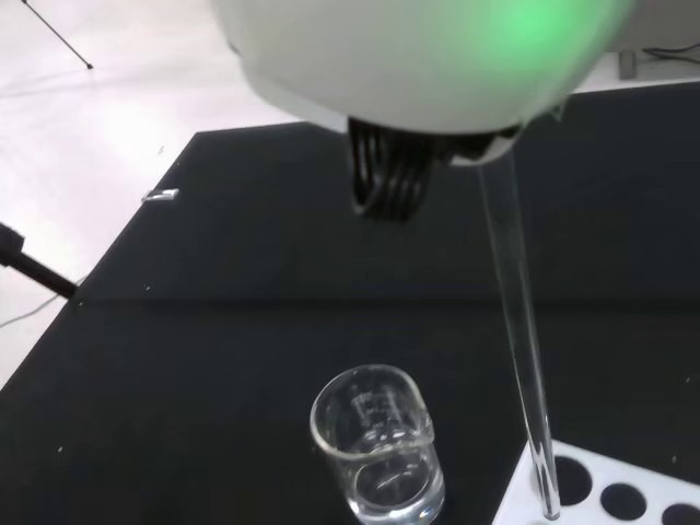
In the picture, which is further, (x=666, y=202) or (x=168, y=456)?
(x=666, y=202)

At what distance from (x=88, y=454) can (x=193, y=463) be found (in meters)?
0.098

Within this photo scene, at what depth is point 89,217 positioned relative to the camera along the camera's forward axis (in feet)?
7.601

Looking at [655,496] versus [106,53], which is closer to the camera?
[655,496]

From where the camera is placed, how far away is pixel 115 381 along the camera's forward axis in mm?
607

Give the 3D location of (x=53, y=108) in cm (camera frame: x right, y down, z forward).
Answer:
(-138.4, -71.6, 311.3)

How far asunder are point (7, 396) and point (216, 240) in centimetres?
25.1

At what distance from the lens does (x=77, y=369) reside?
63.1 cm

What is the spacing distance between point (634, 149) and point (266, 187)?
40.3cm

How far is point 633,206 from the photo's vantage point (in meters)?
0.610

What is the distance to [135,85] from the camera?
3.087m

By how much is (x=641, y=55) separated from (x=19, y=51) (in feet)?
10.748

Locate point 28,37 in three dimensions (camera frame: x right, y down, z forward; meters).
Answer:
(-1.909, -1.334, 3.971)

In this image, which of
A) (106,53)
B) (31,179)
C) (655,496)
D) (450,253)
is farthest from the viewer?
(106,53)

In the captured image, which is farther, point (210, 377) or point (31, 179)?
point (31, 179)

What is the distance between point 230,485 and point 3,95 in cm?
347.5

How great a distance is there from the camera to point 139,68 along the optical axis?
3.236 metres

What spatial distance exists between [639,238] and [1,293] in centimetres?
205.2

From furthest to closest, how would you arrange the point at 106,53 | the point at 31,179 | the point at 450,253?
the point at 106,53 > the point at 31,179 > the point at 450,253

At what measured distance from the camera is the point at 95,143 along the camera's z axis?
2733 mm

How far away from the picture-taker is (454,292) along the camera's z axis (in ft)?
1.916

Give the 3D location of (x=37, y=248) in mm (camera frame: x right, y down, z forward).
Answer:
(-1045, -49, 2235)

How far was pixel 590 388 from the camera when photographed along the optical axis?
0.480m
